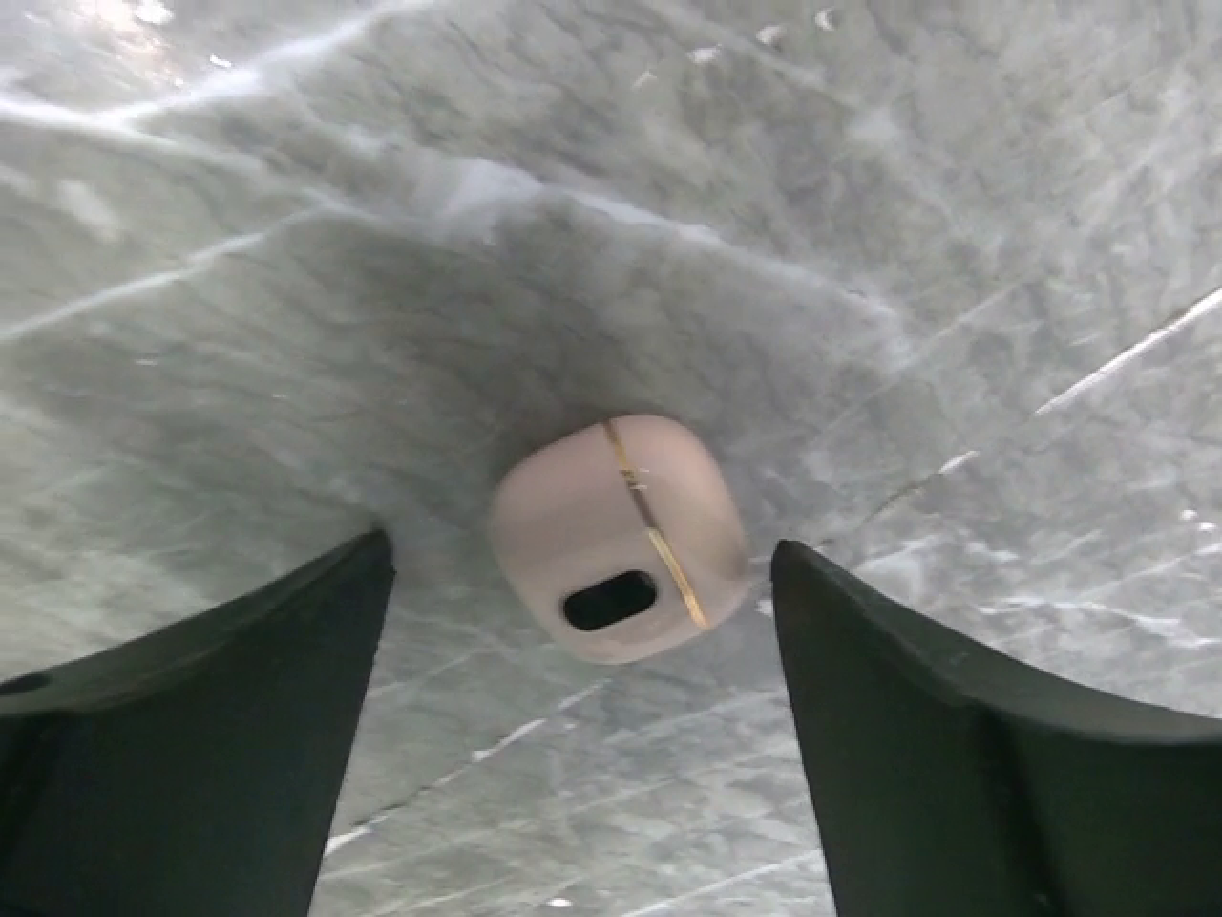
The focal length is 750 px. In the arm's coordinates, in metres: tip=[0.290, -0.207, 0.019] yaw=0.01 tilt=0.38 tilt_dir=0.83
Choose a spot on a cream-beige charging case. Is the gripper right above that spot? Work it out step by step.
Cream-beige charging case: pixel (617, 535)
Spot straight below the gripper: (578, 552)
Error right in the picture ≈ 0.004 m
Error up in the picture ≈ 0.015 m
Picture right, in the arm's axes = (cos(yaw), sin(yaw)) = (cos(0.01), sin(0.01)) = (1.000, 0.010)
Picture up, in the arm's axes = (-sin(yaw), cos(yaw)) = (-0.010, 1.000)
Move = error right × picture right + error up × picture up = 0.004 × (1.000, 0.010) + 0.015 × (-0.010, 1.000) = (0.004, 0.015) m
New position = tip + move = (0.290, -0.207) + (0.004, 0.015) = (0.294, -0.192) m
Length of the move = √(0.004² + 0.015²) = 0.016 m
Lined up (within 0.02 m)? 0.016 < 0.02, so yes
